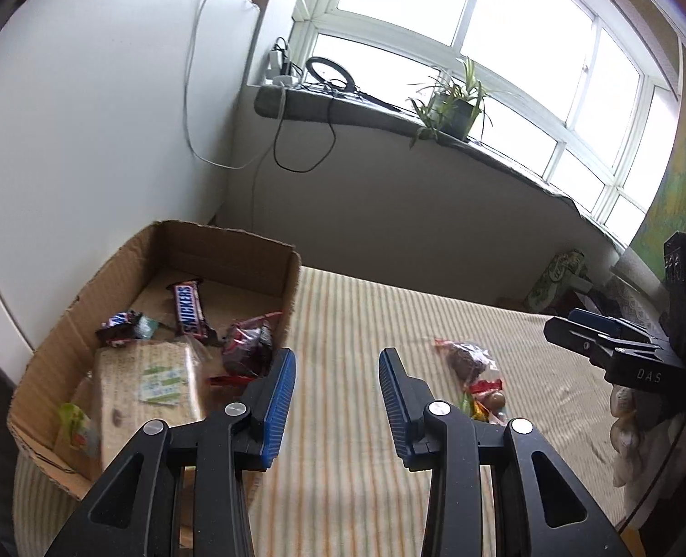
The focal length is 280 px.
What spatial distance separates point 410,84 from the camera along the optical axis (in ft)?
3.62

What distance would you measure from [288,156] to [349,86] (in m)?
0.69

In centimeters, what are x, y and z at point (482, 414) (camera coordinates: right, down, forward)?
(14.1, 13.5, 23.3)

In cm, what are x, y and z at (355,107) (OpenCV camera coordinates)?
(2.9, -39.3, 56.2)

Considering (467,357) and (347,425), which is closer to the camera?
(347,425)

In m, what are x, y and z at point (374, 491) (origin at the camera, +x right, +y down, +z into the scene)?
(0.025, 0.160, 0.166)

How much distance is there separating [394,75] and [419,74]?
4.92 inches

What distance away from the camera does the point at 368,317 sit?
1.032 ft

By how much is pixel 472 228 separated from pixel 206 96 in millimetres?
735

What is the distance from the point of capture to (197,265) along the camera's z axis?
0.28m

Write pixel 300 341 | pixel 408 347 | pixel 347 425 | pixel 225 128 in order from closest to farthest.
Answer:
pixel 347 425, pixel 300 341, pixel 408 347, pixel 225 128

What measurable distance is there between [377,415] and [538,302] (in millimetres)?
970

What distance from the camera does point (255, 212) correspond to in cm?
70.1

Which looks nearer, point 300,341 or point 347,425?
point 347,425

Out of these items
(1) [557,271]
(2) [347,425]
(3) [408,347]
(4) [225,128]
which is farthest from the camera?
(1) [557,271]

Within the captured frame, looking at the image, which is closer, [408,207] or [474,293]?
[408,207]

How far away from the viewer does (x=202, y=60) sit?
0.30 metres

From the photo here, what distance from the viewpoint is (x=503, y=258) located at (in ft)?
2.69

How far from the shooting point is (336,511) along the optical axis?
147 mm

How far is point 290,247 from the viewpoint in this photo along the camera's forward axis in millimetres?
267

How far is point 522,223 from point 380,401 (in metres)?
0.78

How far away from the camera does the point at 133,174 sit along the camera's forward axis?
254mm
